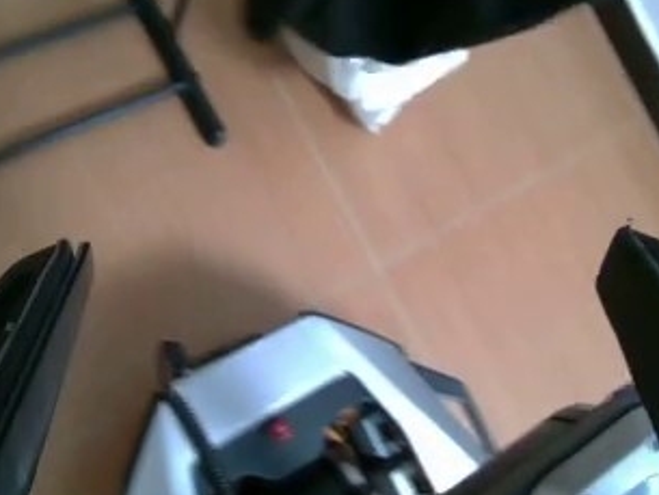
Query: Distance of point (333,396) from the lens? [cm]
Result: Roughly 99.0 centimetres
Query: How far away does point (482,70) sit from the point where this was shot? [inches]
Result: Roughly 61.7 inches
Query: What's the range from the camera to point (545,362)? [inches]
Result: Roughly 56.6 inches
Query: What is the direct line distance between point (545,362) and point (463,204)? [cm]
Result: Roughly 35.8 centimetres
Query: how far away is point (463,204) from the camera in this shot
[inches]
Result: Roughly 57.6 inches
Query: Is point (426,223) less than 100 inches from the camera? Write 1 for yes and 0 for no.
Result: 1
